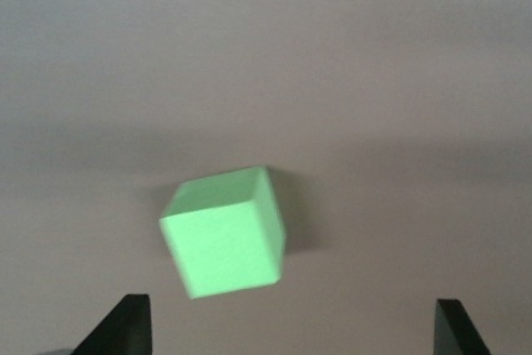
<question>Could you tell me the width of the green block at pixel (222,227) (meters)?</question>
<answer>I'd put it at 0.079 meters.</answer>
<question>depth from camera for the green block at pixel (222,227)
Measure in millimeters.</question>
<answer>301 millimeters from the camera.</answer>
